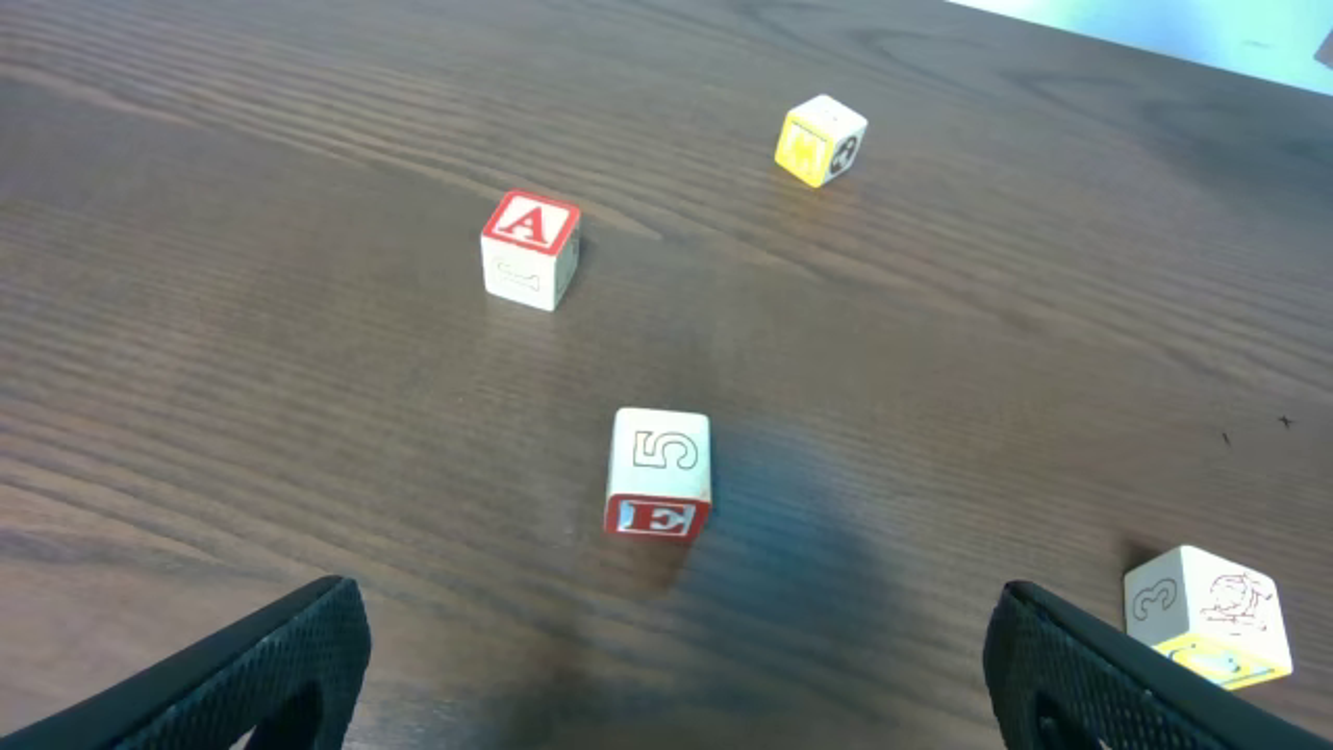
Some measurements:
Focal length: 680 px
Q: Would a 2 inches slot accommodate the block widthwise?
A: yes
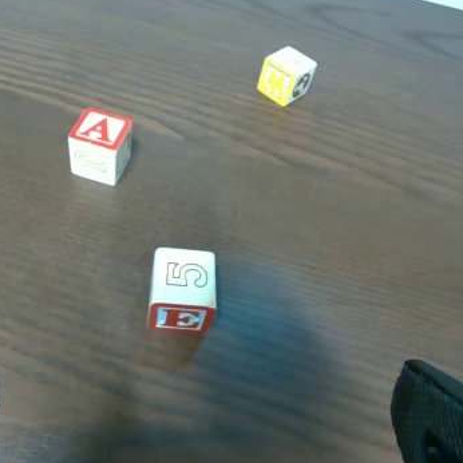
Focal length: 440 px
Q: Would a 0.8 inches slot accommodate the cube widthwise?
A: no
